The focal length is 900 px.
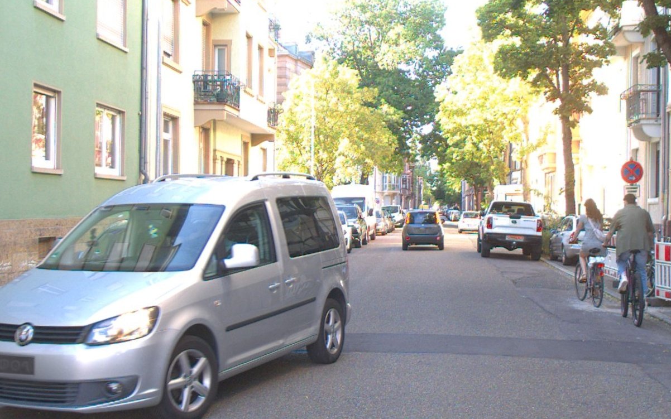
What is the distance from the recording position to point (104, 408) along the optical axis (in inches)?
254

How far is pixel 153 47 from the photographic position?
24011 mm

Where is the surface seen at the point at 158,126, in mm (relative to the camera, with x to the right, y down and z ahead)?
(-4662, -2084, 23766)

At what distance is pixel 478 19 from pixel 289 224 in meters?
24.2

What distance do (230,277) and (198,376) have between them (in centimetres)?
85

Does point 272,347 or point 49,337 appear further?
point 272,347

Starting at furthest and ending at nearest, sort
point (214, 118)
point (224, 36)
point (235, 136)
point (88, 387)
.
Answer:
point (235, 136) > point (224, 36) > point (214, 118) > point (88, 387)

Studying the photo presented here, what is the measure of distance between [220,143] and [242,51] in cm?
312

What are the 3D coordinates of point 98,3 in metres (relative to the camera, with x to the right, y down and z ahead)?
(-5.31, -4.40, 20.14)

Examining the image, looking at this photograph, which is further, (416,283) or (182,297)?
(416,283)

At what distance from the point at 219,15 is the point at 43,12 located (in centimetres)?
1324

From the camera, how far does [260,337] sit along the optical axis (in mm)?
7440

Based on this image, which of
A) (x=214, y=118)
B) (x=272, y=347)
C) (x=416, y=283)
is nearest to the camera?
(x=272, y=347)

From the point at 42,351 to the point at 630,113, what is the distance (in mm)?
28241

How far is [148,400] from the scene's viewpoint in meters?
6.26

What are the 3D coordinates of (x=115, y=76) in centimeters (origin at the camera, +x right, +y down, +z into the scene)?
(-519, -298, 2125)

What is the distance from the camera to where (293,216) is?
834 centimetres

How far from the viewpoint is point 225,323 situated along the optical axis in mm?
7008

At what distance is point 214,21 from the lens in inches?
1187

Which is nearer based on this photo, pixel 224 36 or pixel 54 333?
pixel 54 333

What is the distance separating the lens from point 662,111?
2944cm

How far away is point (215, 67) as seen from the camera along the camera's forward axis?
30.3 m

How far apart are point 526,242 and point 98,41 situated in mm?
15474
